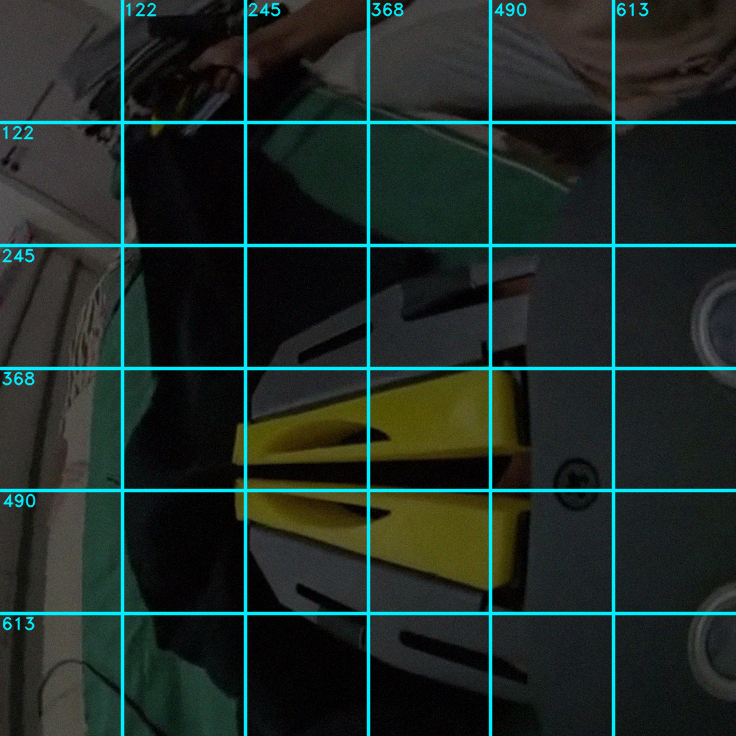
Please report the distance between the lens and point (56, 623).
~20.4 inches
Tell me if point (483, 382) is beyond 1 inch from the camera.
yes
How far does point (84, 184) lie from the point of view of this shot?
~85.2 inches
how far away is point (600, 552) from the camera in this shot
~2.0 inches
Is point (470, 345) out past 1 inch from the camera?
yes
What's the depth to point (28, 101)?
~68.9 inches
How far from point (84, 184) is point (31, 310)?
~36.8 inches
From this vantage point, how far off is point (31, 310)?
~67.7 inches
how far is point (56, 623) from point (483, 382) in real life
~32.0 inches
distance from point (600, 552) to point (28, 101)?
~115.5 inches
